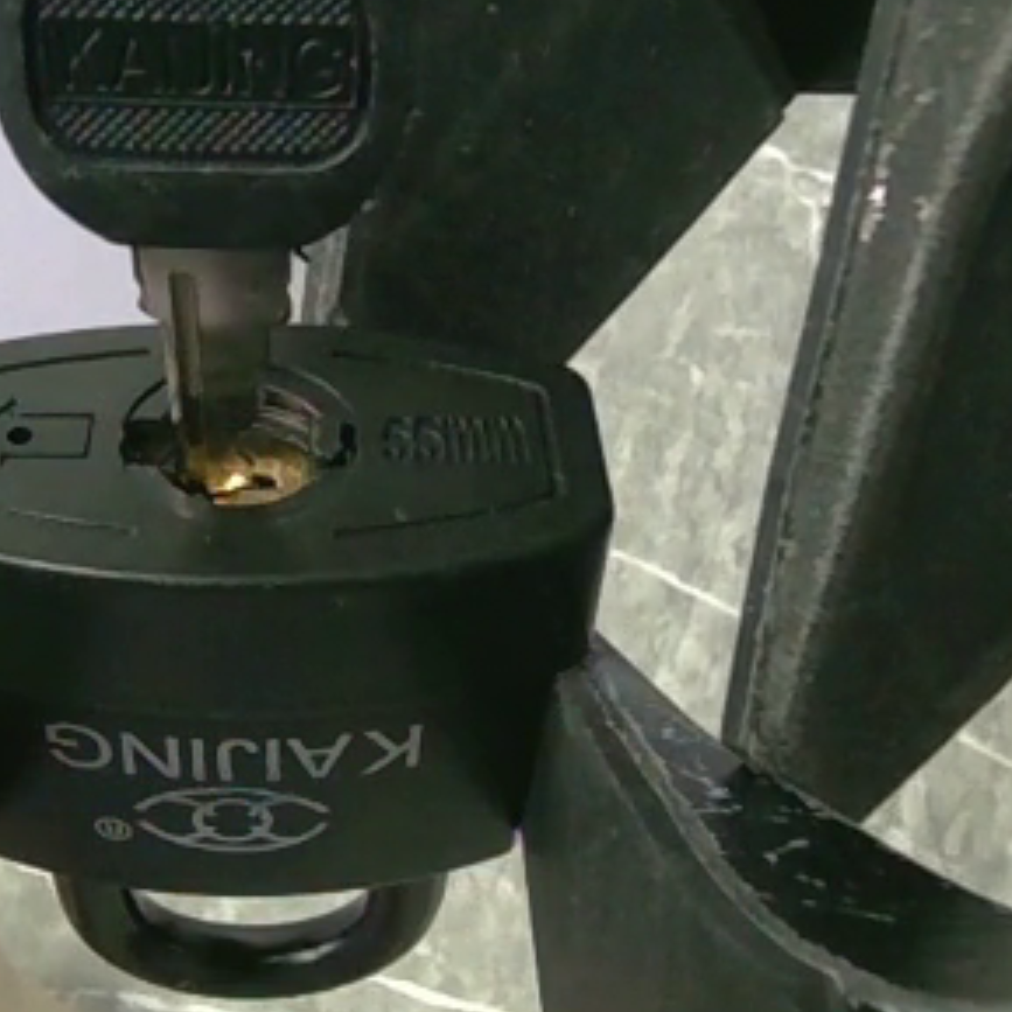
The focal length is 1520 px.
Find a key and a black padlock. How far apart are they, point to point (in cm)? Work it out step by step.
Key: pixel (201, 54), depth ≈ 8.7 cm
Black padlock: pixel (250, 667), depth ≈ 11.0 cm
Gap across the image ≈ 3.8 cm
Depth gap = 11.0 − 8.7 = 2.3 cm
Distance = √(gap across the image² + depth gap²) = √(3.8² + 2.3²) = 4.4 cm
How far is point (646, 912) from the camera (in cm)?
9.2
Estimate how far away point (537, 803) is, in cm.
13.0
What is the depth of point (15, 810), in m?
0.13
